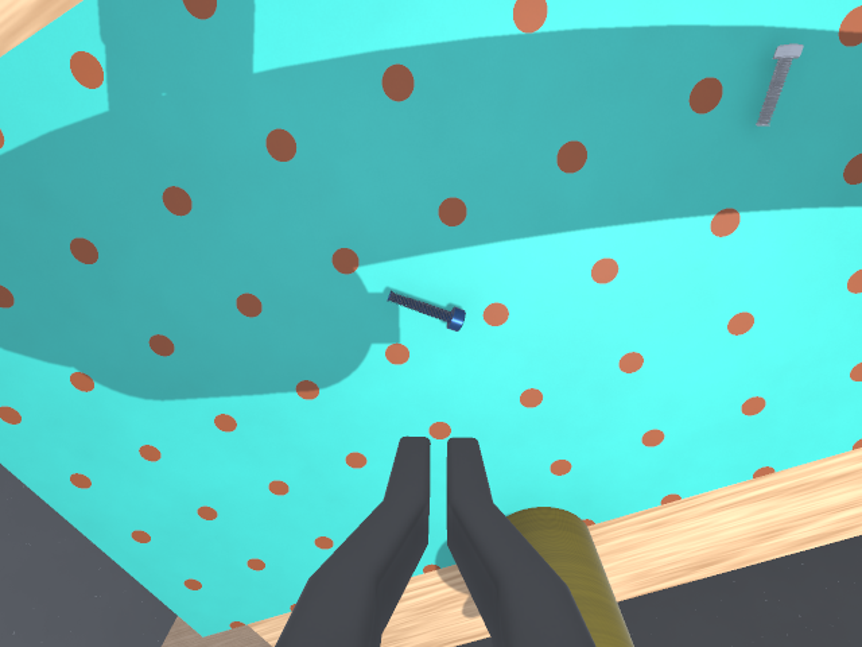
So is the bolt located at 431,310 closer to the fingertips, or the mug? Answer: The bolt.
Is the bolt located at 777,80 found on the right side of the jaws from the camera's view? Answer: Yes.
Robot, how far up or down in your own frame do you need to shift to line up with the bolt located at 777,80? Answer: Up: 10.7 cm.
